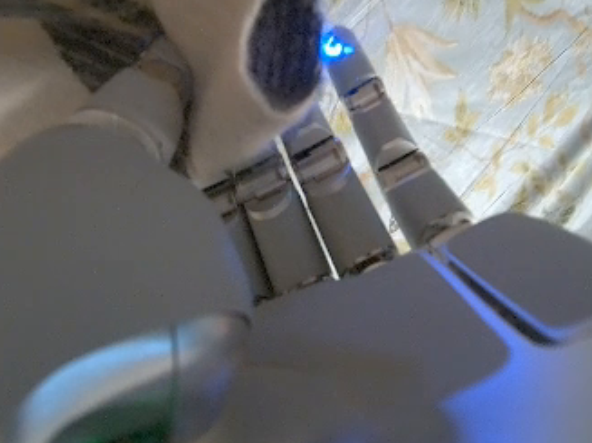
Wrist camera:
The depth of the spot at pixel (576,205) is 57.8cm.
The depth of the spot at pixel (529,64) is 48.1cm.
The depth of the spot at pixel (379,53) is 40.7cm.
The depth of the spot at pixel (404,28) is 41.0cm.
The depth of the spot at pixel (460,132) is 47.4cm.
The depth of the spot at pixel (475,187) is 50.5cm.
